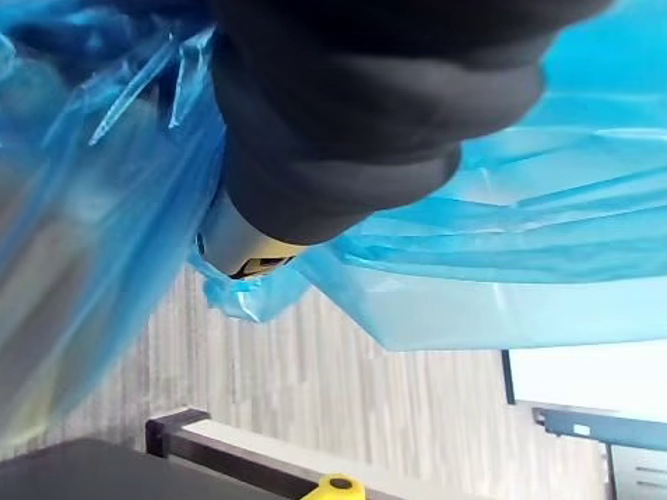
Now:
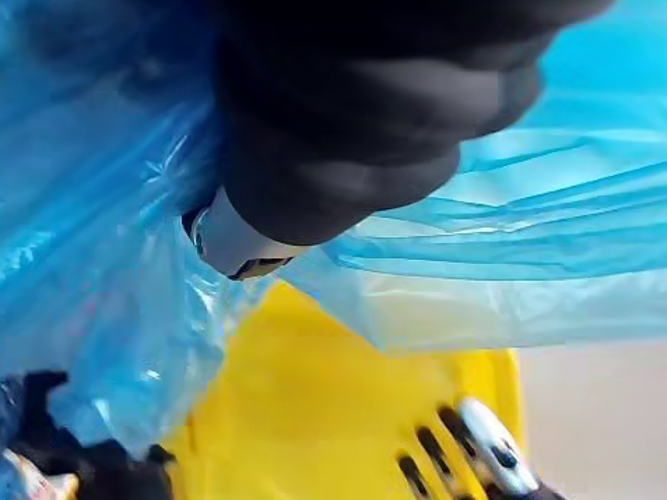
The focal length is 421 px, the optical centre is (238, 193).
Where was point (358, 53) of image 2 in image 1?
on the gripper
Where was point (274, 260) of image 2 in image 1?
on the gripper
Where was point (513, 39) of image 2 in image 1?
on the gripper
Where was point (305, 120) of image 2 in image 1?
on the gripper
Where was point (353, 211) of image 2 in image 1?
on the gripper
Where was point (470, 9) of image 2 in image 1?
on the gripper
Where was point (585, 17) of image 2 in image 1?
on the gripper
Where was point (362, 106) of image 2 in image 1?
on the gripper
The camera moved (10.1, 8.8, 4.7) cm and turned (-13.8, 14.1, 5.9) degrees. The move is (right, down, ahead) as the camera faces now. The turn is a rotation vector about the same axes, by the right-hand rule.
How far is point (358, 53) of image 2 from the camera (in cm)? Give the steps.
Match in image 1: it moves with the camera, so can't triangulate
Depth ≈ 6.6 cm
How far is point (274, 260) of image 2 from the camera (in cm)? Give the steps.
Match in image 1: it moves with the camera, so can't triangulate
Depth ≈ 12.5 cm
